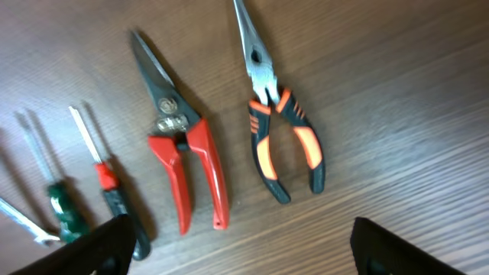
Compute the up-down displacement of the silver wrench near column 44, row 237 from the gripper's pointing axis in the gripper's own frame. down 11.4 cm
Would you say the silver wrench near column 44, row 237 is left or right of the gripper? left
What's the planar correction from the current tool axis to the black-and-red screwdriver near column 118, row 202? left 10.7 cm, down 6.8 cm
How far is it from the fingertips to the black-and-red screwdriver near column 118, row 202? 15.9 cm
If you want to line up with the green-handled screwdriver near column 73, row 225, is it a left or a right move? left
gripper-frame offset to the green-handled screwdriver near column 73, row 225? left 15.2 cm, down 9.4 cm, forward 9.5 cm
